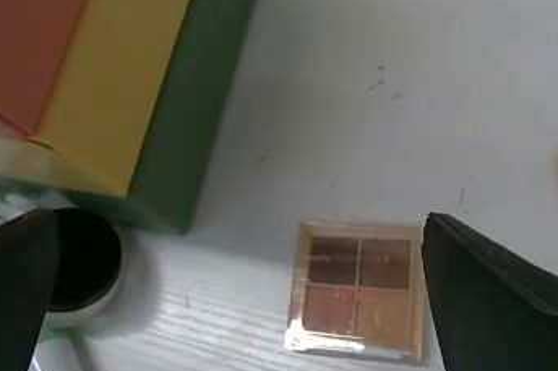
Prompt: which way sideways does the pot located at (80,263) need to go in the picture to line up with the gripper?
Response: Right

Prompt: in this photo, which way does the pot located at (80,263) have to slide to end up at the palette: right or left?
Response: Right

